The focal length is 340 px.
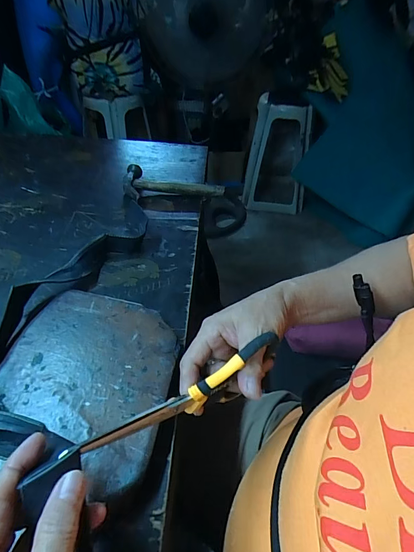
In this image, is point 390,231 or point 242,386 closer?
point 242,386

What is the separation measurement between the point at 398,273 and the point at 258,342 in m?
0.183

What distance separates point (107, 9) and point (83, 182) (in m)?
1.694

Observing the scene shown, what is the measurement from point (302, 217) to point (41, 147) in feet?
4.545

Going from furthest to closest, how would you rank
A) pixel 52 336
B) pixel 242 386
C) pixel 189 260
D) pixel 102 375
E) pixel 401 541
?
pixel 189 260 → pixel 52 336 → pixel 102 375 → pixel 242 386 → pixel 401 541

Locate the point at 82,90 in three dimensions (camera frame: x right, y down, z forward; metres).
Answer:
(-0.666, -0.992, 1.802)

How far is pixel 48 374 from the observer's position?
0.335 metres

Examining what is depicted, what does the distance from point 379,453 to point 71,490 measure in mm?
178

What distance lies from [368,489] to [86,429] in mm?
225

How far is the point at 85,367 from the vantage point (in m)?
0.341

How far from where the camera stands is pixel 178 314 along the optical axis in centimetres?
42.0

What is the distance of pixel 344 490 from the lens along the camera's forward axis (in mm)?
196

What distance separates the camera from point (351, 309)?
0.363m

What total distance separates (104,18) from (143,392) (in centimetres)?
210.1

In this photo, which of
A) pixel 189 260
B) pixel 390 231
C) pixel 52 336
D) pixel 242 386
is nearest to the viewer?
pixel 242 386

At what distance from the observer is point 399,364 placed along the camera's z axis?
212 mm

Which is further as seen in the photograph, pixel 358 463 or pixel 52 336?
pixel 52 336

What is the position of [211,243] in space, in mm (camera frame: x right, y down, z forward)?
(23, -161, 1673)

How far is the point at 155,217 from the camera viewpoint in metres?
0.567

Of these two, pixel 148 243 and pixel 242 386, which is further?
pixel 148 243

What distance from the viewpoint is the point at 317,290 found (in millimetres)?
350

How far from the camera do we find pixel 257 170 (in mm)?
1736

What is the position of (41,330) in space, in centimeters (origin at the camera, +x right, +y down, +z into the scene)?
(-18.3, 6.1, 37.3)
